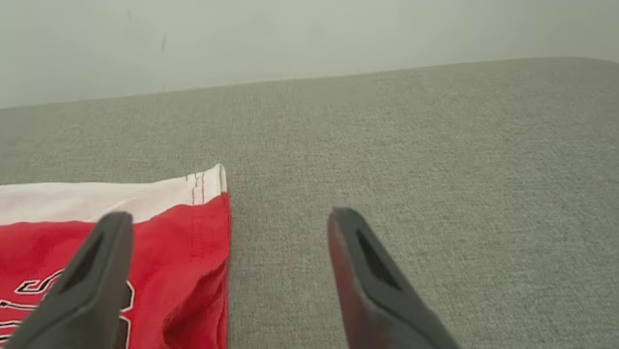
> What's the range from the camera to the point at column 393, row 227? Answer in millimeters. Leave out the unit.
253
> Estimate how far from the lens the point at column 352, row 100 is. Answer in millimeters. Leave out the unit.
382
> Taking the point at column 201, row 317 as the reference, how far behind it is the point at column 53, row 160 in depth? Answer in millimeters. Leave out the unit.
123
